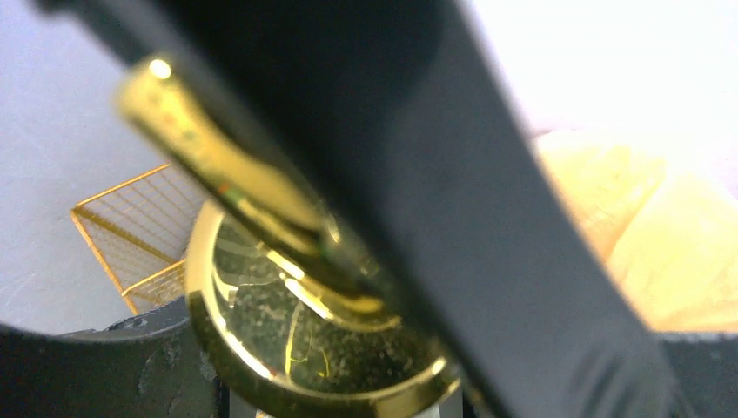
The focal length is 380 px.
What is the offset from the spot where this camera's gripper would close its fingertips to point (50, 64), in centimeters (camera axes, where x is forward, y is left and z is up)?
(14.7, 24.7, 13.5)

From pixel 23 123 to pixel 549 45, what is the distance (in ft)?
1.450

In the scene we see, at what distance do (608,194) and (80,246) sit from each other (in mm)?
556

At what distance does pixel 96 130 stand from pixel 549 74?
440 millimetres

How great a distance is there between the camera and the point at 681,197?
0.343m

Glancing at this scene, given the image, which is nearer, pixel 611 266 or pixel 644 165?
pixel 644 165

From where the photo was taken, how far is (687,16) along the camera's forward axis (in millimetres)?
280

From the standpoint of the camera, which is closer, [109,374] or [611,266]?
[109,374]

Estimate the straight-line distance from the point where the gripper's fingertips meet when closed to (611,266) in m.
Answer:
0.411

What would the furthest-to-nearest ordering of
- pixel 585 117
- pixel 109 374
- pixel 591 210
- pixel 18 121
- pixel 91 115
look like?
pixel 591 210 > pixel 585 117 > pixel 91 115 > pixel 18 121 > pixel 109 374

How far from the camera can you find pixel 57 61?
30.0 centimetres

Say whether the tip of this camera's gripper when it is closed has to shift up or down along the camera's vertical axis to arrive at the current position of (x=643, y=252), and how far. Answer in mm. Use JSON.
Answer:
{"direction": "down", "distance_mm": 27}

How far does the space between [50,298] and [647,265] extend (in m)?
0.611

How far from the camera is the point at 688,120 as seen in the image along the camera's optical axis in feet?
1.162

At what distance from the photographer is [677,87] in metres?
0.330

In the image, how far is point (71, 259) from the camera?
0.373 meters

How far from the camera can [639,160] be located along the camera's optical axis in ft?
1.135

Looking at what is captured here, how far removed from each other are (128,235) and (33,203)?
83 millimetres

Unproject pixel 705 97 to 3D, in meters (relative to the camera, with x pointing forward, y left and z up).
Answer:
(0.329, -0.299, 0.101)

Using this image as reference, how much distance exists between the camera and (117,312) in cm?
46.4

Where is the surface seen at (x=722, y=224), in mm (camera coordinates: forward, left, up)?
(326, -311, -11)

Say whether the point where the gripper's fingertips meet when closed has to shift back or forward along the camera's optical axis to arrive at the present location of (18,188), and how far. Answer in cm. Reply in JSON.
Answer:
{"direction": "forward", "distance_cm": 15.2}

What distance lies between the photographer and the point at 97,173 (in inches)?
14.65

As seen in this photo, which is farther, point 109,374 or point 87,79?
point 87,79

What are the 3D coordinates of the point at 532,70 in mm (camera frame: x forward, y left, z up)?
(365, -161, 138)

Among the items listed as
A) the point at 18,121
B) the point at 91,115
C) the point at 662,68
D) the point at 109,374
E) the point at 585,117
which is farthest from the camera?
the point at 585,117

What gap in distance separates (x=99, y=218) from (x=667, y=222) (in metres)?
0.539
